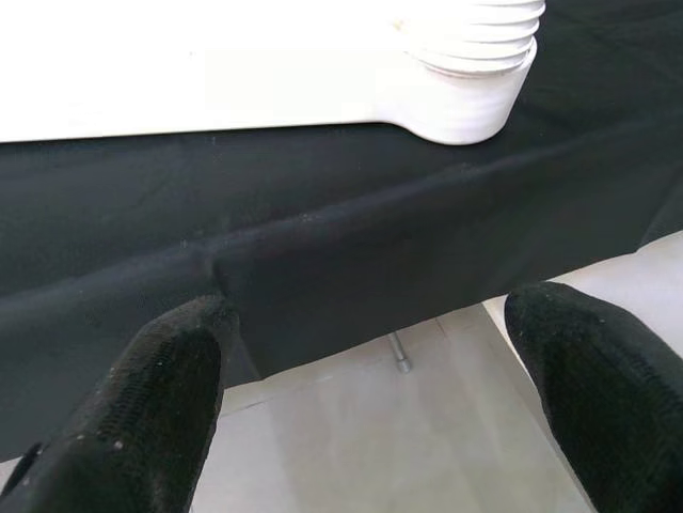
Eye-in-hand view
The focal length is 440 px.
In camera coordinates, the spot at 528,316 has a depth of 9.0 centimetres.
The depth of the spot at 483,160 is 21.8 centimetres.
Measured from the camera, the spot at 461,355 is 89.0 centimetres away.
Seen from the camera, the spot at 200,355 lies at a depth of 7.8 centimetres.
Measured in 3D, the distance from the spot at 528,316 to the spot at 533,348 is 0.7 centimetres.
